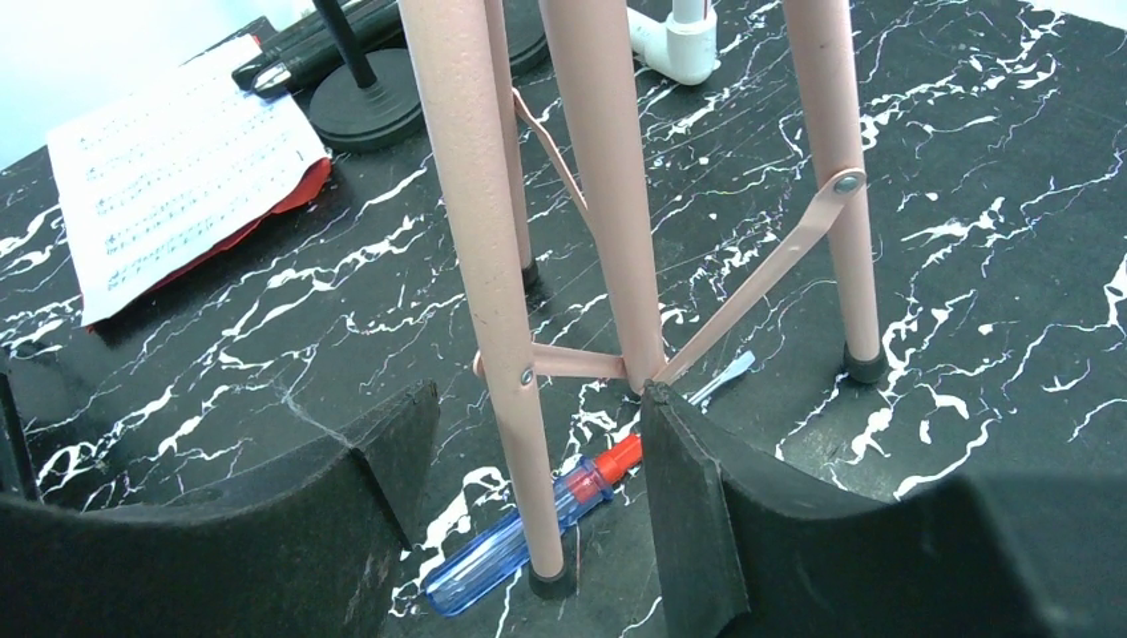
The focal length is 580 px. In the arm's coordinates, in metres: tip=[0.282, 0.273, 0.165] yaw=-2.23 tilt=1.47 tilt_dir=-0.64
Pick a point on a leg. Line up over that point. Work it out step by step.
Leg: pixel (444, 25)
Going straight down, the gripper lands at: (607, 537)
Error right in the image ≈ -0.005 m
Error up in the image ≈ 0.054 m
Image right, in the arm's axes = (cos(yaw), sin(yaw)) = (cos(-2.23), sin(-2.23)) = (-0.612, -0.790)
Image up, in the arm's axes = (-sin(yaw), cos(yaw)) = (0.790, -0.612)
Move = error right · image right + error up · image up = -0.005 · (-0.612, -0.790) + 0.054 · (0.790, -0.612) = (0.046, -0.029) m
Goal = tip + move = (0.282, 0.273) + (0.046, -0.029) = (0.328, 0.244) m
Length of the move = √(0.046² + (-0.029)²) = 0.054 m
Lined up to begin with (within 0.02 m)? 0.054 ≥ 0.02, so no
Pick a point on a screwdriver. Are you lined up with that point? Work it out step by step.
Screwdriver: pixel (487, 561)
Going straight down, the gripper lands at: (607, 537)
Error right in the image ≈ -0.052 m
Error up in the image ≈ -0.013 m
Image right, in the arm's axes = (cos(yaw), sin(yaw)) = (cos(-2.23), sin(-2.23)) = (-0.612, -0.790)
Image up, in the arm's axes = (-sin(yaw), cos(yaw)) = (0.790, -0.612)
Move = error right · image right + error up · image up = -0.052 · (-0.612, -0.790) + (-0.013) · (0.790, -0.612) = (0.022, 0.049) m
Goal = tip + move = (0.282, 0.273) + (0.022, 0.049) = (0.304, 0.322) m
Length of the move = √(0.022² + 0.049²) = 0.054 m
Lined up (within 0.02 m)? 0.054 ≥ 0.02, so no
